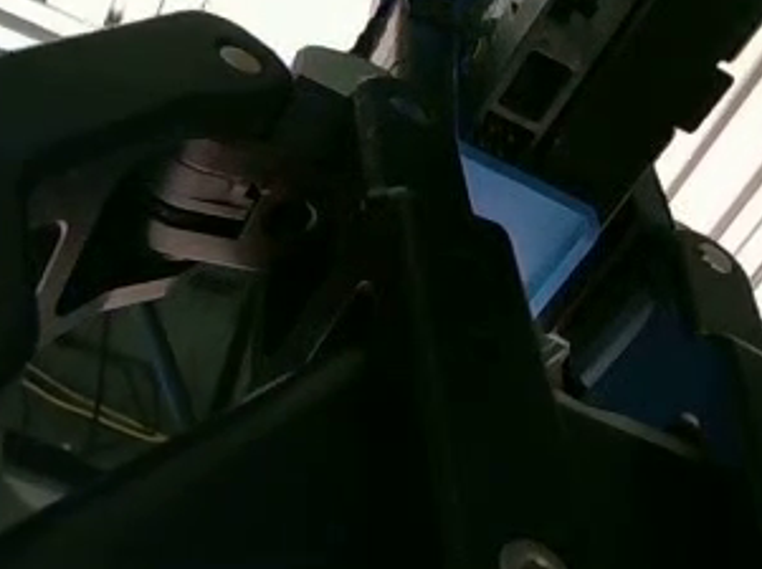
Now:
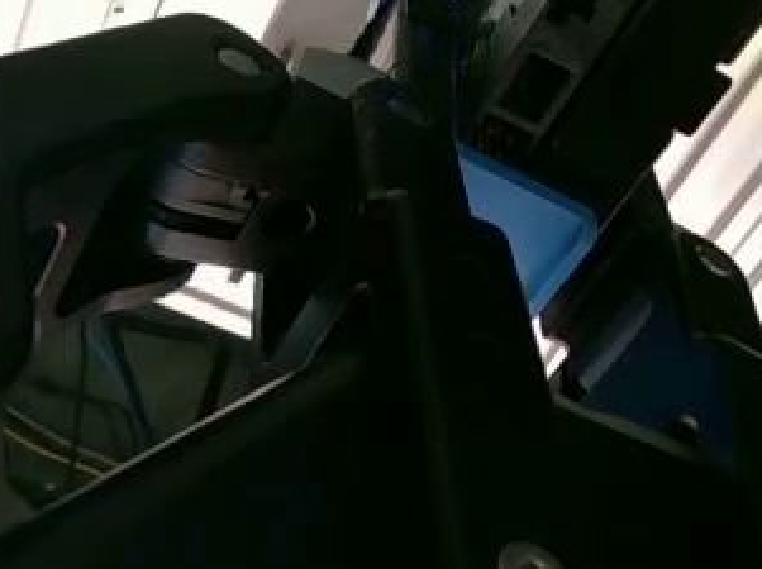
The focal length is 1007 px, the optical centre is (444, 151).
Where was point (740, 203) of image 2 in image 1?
out of view
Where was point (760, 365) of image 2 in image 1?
on the gripper
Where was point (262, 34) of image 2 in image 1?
out of view
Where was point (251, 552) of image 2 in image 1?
on the gripper
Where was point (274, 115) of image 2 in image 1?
on the gripper
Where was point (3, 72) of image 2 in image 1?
on the gripper
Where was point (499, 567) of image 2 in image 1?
on the gripper
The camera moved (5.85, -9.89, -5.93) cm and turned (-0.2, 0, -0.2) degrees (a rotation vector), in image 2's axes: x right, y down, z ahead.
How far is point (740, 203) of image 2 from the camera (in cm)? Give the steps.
Match in image 1: out of view, so can't triangulate
Estimated depth ≈ 58.1 cm
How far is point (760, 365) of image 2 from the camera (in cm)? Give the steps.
Match in image 1: it moves with the camera, so can't triangulate
Estimated depth ≈ 10.4 cm
